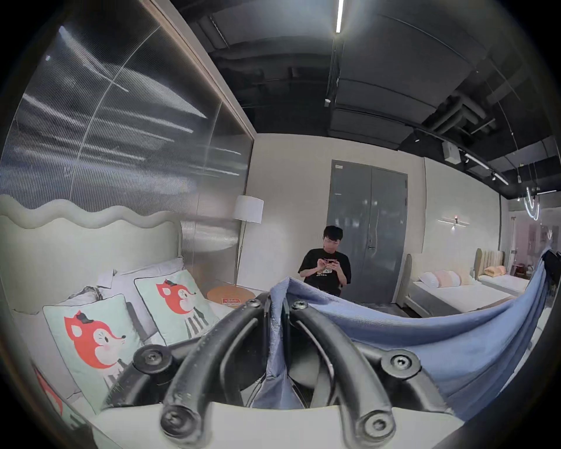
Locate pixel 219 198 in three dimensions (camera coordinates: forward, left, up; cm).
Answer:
(194.6, 75.4, 31.7)

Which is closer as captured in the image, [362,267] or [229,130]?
[229,130]

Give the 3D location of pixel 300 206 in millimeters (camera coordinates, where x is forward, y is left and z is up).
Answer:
(2608, -303, 287)

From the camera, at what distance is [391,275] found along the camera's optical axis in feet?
7.81

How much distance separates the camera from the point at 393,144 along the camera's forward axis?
2265 millimetres

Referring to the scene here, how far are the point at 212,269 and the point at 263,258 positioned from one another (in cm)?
92.8

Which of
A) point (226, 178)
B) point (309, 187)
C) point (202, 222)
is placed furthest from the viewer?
point (309, 187)

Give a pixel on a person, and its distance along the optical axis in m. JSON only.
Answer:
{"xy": [325, 267], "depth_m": 1.474}

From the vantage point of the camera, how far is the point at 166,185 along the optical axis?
106.3cm

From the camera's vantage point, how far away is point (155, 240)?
3.095 feet

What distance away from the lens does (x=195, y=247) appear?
5.032 ft

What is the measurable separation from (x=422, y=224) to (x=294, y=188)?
7.965ft

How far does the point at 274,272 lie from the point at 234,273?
0.64 meters

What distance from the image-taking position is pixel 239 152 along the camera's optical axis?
7.567ft

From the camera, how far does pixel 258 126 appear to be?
2.78m

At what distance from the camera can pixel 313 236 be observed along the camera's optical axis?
256.1 centimetres

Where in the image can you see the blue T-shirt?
(441, 343)

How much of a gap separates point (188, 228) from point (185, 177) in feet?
1.53

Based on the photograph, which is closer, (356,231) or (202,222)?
(202,222)
